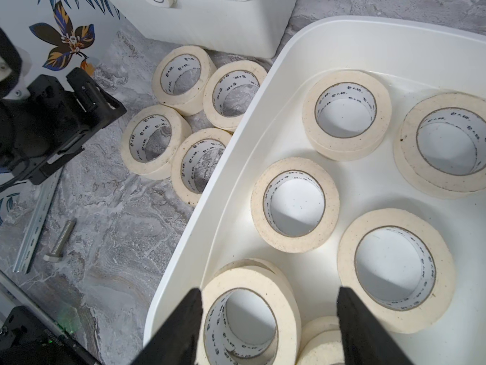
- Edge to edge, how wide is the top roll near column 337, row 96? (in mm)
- 117 mm
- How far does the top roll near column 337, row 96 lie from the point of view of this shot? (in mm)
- 378 mm
